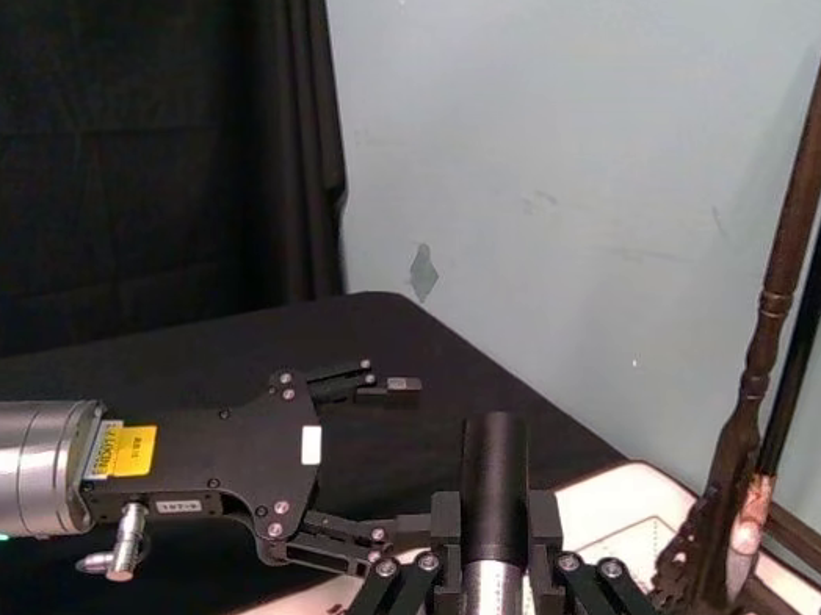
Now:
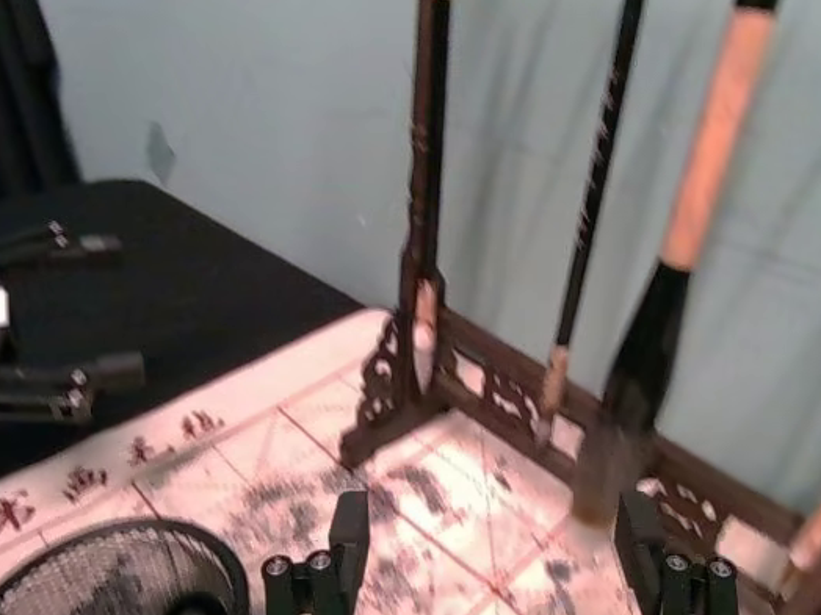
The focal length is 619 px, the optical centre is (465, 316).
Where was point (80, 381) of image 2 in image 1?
[379, 538]
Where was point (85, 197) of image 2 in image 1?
[350, 309]
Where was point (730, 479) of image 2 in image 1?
out of view
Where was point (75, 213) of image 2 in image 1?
[340, 323]
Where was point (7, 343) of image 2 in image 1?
[315, 484]
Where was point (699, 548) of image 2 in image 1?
out of view
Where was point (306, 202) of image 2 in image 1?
[569, 337]
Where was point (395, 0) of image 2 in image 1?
[709, 143]
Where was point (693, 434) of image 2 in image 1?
out of view
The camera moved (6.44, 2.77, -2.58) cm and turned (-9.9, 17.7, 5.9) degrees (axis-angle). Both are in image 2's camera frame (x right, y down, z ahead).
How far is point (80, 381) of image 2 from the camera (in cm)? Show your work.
Same point in image 1: (379, 538)
Lens distortion: small
Corrected for the turn = (379, 538) rotated by (9.9, -17.7, -5.9) degrees = (198, 455)
Disparity in x = 198 − 80 = 118 px
Pixels from centre = 198 − 465 = -267 px
Depth = (focal length × move right − pixels from centre × move ahead) ÷ disparity = (619 × 6.44 − (-267) × (-2.58)) ÷ 118 = (3986.36 − 688.86) ÷ 118 = 3297.5 ÷ 118 = 27.9 cm
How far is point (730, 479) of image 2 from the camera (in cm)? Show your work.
Same point in image 1: out of view, so can't triangulate
Depth ≈ 25.8 cm
